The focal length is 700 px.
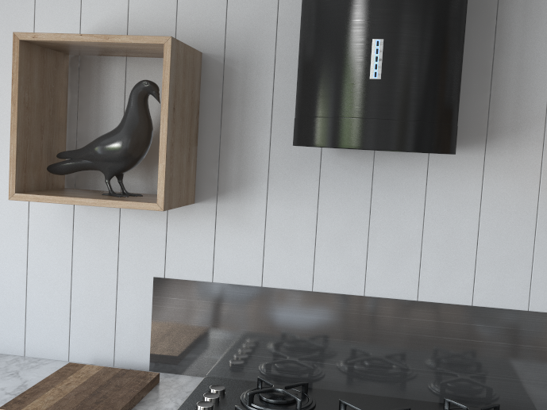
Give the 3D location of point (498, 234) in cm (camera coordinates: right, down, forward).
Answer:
(63, 8, 198)

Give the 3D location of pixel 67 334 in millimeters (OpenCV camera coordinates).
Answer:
(-654, 412, 2224)

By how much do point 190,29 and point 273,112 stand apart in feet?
1.16

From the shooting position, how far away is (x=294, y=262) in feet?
6.84

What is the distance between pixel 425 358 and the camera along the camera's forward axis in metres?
2.04

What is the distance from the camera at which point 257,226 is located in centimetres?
210

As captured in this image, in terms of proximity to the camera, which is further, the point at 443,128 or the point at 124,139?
the point at 124,139

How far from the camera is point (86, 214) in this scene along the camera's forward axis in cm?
219

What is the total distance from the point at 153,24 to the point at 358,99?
80 cm

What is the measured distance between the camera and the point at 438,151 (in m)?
1.66

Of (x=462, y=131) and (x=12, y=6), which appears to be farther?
(x=12, y=6)

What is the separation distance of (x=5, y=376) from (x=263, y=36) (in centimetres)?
126

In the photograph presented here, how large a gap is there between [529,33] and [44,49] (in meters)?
1.36

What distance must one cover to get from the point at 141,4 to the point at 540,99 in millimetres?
1186

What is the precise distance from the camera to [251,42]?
2.06 metres

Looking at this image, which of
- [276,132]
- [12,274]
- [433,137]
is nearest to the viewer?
[433,137]

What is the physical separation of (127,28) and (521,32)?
1.14m

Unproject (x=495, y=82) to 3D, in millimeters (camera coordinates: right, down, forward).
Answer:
(615, -339, 1956)

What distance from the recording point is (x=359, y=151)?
203 centimetres

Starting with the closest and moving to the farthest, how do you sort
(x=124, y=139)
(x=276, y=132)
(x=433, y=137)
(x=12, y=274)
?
(x=433, y=137), (x=124, y=139), (x=276, y=132), (x=12, y=274)

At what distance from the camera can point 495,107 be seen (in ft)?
6.43

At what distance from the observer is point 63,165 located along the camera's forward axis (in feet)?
6.59
